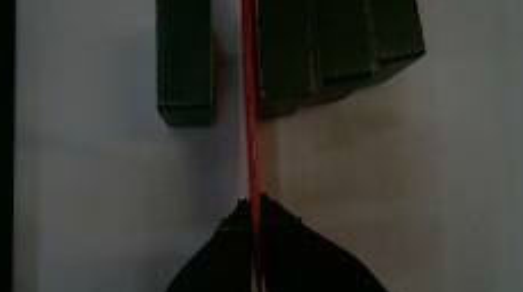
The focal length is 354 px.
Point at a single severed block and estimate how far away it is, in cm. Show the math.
Location: (185, 51)
Edge pixels: (158, 56), (210, 56)
Size in pixels = 210 − 158 = 52 px
Physical size ≈ 1.8 cm
Depth = focal length × physical size / size in pixels = 354 × 1.8 / 52 = 12.3 cm
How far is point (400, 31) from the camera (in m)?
0.122
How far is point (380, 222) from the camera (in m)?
0.159
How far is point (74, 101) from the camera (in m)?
0.150
